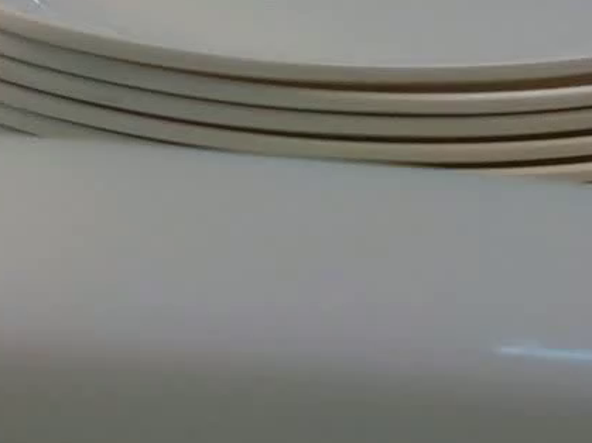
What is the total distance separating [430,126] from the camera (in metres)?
0.293

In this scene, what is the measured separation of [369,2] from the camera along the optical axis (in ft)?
1.085

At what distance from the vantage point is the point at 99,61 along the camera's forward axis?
0.930 ft

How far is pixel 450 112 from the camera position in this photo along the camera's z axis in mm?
293

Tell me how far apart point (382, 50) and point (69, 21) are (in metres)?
0.076

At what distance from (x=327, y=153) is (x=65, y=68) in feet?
0.205

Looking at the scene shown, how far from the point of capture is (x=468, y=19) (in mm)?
327

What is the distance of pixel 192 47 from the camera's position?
0.280 metres

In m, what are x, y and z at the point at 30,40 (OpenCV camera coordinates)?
(-0.059, -0.040, 0.283)

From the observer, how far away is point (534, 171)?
0.300 metres

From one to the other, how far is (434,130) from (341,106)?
0.074 feet

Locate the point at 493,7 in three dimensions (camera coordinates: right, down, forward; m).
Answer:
(0.052, -0.056, 0.334)

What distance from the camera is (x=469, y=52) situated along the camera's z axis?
0.308 meters

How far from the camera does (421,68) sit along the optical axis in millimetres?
289

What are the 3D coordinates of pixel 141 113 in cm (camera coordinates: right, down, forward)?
(-3.5, -2.5, 29.0)
